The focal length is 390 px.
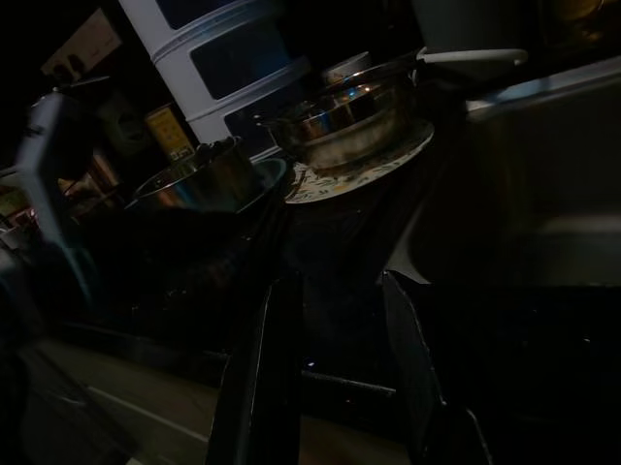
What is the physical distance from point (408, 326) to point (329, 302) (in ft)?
0.518

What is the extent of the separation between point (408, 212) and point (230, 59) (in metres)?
0.374

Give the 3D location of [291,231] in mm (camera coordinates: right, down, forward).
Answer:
(-16, 5, 354)

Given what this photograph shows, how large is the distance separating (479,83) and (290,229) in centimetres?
33.8

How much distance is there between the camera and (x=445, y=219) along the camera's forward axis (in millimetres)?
397

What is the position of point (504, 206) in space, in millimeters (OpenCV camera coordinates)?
(251, -24, 502)

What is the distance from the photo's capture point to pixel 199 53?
0.555 meters

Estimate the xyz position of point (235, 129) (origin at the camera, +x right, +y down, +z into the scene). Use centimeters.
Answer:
(-11.4, -14.7, 60.1)

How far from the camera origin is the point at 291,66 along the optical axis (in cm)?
59.4

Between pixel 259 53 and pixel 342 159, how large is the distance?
275 millimetres

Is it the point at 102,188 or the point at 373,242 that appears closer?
the point at 373,242

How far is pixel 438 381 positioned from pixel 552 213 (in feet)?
1.743

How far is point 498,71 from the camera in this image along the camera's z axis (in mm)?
480

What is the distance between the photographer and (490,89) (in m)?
0.510

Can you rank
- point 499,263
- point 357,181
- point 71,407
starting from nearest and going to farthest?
point 357,181 → point 499,263 → point 71,407

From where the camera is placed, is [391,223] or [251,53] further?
[251,53]

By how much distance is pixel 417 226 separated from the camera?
1.136ft

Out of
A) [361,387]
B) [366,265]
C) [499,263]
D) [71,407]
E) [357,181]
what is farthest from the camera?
[71,407]

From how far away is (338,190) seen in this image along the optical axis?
0.385 m

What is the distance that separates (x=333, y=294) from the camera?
0.246m

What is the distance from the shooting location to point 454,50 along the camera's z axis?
0.487m

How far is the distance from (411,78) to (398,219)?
0.487ft

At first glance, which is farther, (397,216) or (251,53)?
(251,53)
